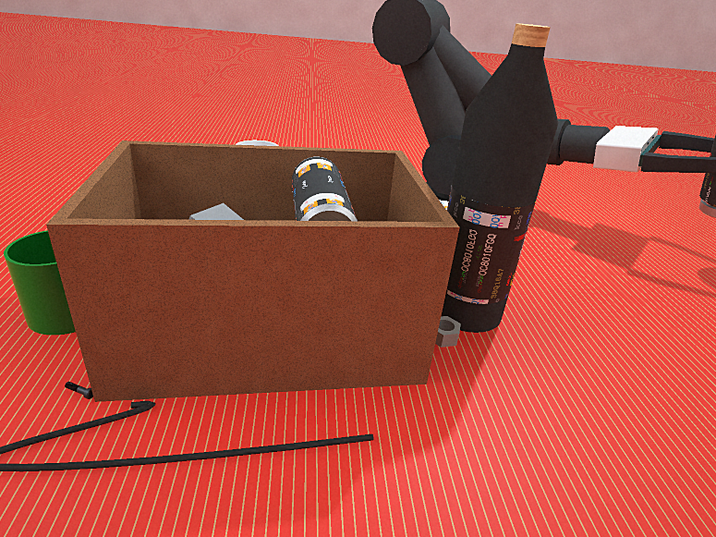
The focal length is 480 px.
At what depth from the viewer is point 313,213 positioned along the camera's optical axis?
0.39 meters

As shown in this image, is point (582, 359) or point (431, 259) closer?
point (431, 259)

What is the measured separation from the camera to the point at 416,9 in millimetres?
684

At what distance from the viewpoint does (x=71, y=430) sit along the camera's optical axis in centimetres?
38.5

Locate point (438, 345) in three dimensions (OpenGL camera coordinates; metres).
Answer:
(0.088, -0.083, -0.521)

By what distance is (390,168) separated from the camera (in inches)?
21.69

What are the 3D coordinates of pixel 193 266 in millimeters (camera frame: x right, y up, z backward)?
(-125, 1, -365)

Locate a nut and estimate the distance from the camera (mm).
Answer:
(450, 332), 516 mm

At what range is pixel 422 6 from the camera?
26.69 inches

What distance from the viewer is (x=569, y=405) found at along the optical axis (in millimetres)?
460

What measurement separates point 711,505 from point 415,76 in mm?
633

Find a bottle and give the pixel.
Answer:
(499, 180)

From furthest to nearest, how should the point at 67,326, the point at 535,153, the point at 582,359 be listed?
the point at 582,359 > the point at 67,326 > the point at 535,153

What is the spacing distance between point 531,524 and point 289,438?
0.645 feet

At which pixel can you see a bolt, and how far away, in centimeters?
[79,389], 41.9 centimeters

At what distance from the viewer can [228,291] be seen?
38.1 centimetres

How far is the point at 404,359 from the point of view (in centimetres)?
44.7

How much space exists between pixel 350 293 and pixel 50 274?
28.9 centimetres

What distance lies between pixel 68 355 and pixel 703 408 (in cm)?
62.1

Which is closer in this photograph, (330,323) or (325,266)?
(325,266)
